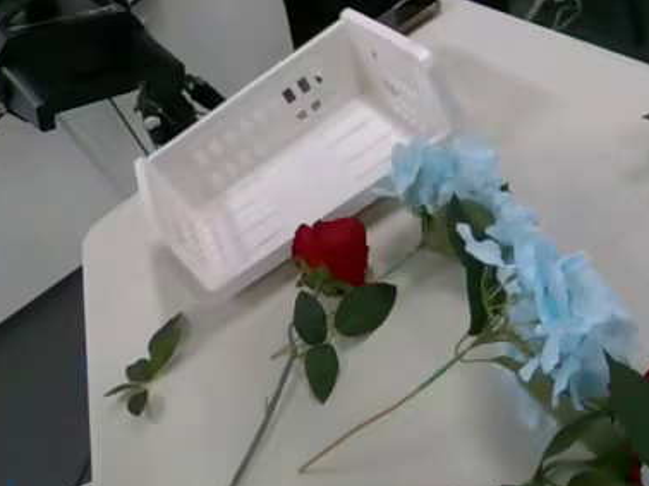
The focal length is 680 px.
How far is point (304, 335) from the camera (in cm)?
67.0
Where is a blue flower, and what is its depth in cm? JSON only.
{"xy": [421, 169], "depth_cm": 55.2}
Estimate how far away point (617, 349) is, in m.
0.414
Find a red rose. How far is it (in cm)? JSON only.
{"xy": [344, 249], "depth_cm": 66.8}
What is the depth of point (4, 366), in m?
2.663
